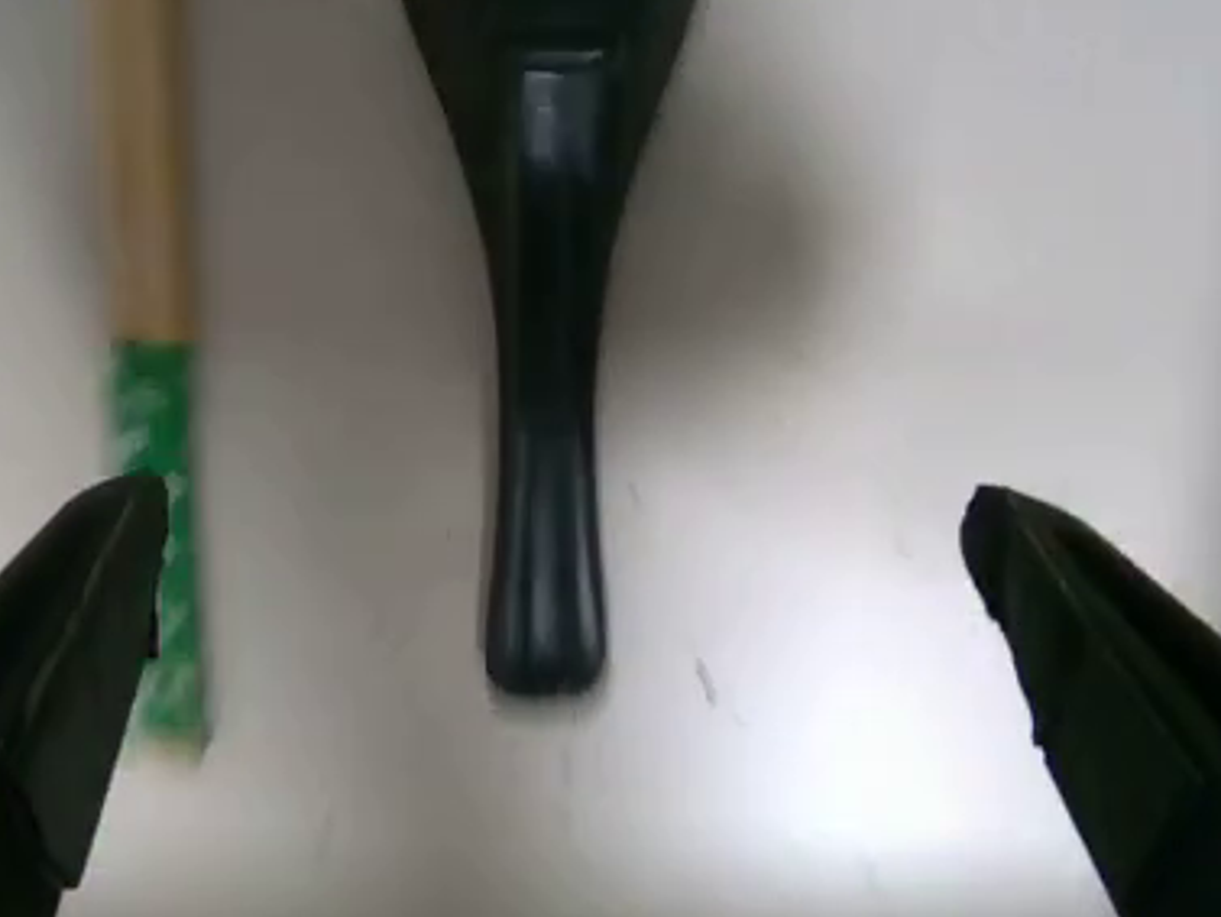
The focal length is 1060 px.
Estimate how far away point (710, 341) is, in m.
0.17
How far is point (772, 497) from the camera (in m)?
0.18
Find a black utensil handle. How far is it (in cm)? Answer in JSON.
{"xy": [545, 610], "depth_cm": 17.7}
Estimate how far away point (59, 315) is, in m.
0.17
